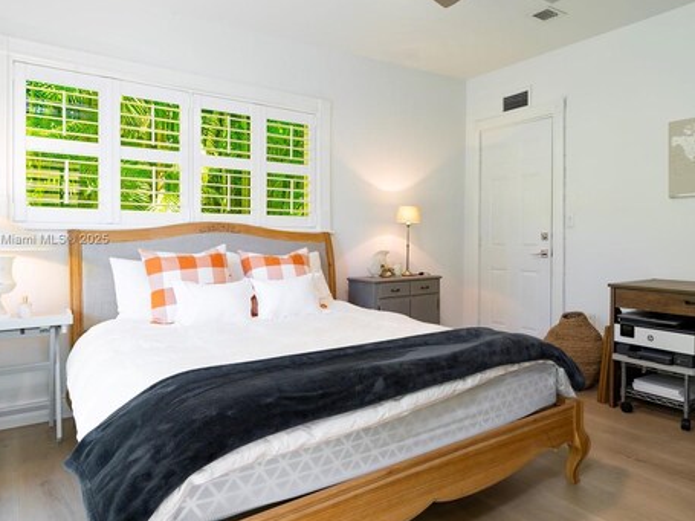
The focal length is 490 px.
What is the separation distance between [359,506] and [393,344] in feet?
2.30

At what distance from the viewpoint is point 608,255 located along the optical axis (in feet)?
12.2

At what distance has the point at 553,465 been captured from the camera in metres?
2.42

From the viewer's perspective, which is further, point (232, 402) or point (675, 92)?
point (675, 92)

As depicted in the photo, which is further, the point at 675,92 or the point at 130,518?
the point at 675,92

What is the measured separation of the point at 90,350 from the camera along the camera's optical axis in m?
2.56

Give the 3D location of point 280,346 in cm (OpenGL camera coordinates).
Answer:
(-30, -39, -232)

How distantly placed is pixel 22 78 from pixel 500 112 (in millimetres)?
3751

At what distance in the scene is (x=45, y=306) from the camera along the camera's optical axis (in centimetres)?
333

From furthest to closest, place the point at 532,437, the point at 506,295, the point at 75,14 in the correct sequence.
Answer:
the point at 506,295
the point at 75,14
the point at 532,437

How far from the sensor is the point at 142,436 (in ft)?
4.71

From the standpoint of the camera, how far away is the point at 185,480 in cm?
135

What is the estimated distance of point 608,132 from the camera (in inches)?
145

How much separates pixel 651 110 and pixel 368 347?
2928mm

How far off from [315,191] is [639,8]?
2.80 m

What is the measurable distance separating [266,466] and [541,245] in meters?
3.46

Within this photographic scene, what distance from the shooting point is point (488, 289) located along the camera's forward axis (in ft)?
15.9

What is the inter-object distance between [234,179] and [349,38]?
4.83 feet

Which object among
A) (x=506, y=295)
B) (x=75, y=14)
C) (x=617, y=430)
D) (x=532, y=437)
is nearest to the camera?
(x=532, y=437)

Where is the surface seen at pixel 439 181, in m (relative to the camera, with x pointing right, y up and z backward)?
(0.94, 0.81, -4.88)

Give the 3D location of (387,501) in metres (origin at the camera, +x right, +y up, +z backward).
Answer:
(0.14, -0.80, -1.66)

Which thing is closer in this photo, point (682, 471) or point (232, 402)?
point (232, 402)

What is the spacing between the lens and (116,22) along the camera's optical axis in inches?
136
